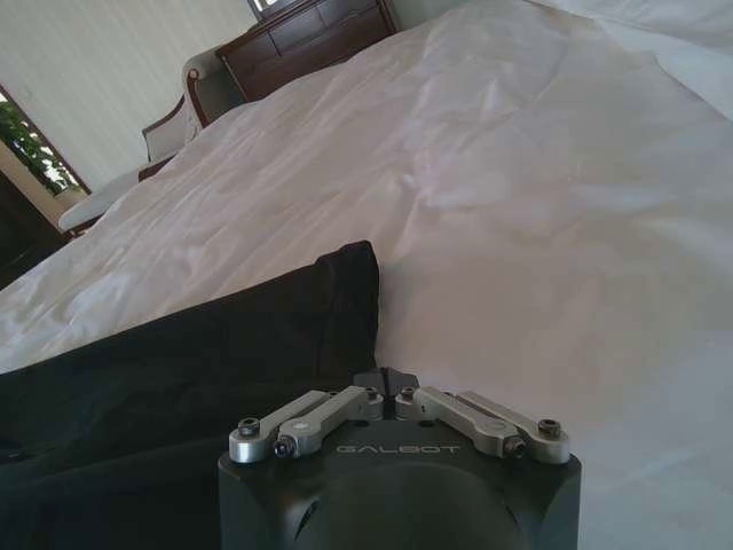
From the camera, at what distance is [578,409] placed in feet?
0.675

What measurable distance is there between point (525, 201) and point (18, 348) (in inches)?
26.00

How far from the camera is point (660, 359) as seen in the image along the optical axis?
8.07 inches

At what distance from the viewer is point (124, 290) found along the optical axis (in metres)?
0.589

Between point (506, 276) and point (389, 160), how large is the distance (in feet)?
1.039

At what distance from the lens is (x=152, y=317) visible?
0.509 meters

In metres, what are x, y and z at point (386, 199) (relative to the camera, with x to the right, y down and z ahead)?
(0.027, -0.085, 0.482)

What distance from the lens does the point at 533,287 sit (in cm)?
27.9

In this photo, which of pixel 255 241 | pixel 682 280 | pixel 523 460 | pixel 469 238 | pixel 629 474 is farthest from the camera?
pixel 255 241

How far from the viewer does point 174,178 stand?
45.07 inches

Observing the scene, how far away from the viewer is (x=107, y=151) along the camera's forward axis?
399.0 centimetres

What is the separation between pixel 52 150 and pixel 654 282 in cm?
495.3

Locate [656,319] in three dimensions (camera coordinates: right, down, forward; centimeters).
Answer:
(14.7, 2.0, 22.1)

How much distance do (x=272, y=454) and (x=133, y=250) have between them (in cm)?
74.5

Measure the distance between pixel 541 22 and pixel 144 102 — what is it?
3735 millimetres

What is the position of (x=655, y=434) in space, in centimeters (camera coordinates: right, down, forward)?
(12.0, 6.4, 18.2)

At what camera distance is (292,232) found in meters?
0.525

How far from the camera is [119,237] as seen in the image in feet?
2.859

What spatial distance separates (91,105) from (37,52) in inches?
19.87

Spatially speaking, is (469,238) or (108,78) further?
(108,78)

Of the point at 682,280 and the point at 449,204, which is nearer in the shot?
the point at 682,280

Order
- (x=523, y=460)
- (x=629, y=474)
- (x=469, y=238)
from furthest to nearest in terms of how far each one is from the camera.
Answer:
1. (x=469, y=238)
2. (x=629, y=474)
3. (x=523, y=460)

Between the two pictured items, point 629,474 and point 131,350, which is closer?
point 629,474
